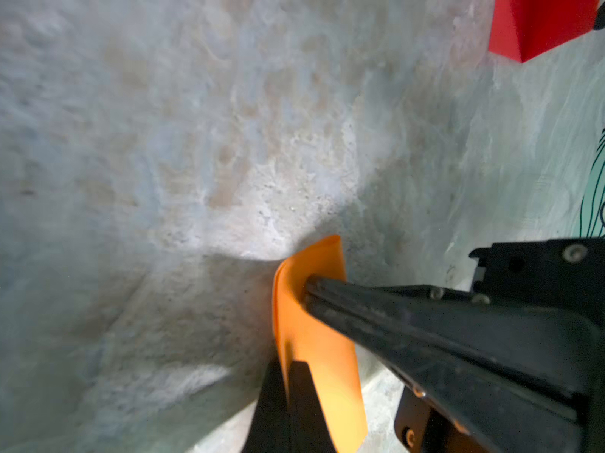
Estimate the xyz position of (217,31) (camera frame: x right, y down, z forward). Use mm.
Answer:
(-23, -49, 68)

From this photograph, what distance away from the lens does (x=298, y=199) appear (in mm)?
92

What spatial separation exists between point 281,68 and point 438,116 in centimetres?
9.7

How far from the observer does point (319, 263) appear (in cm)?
10.1

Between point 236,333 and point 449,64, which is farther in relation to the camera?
point 449,64

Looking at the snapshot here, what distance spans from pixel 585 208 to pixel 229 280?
71.0cm

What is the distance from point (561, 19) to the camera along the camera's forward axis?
156 mm

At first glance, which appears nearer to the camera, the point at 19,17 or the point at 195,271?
the point at 19,17

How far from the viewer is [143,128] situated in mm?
61

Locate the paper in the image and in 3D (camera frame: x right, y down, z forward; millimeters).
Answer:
[316, 345], at (6, 46, 105)

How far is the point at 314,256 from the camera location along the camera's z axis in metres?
0.10

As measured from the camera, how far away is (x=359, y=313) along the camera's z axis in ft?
0.28

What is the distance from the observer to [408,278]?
0.496ft

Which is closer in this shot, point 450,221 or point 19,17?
point 19,17

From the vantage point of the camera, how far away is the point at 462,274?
0.657 feet

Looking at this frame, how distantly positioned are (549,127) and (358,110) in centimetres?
27.4

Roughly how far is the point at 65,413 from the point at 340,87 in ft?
0.40

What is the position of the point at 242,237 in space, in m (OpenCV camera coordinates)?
(-0.020, 0.003, 0.080)
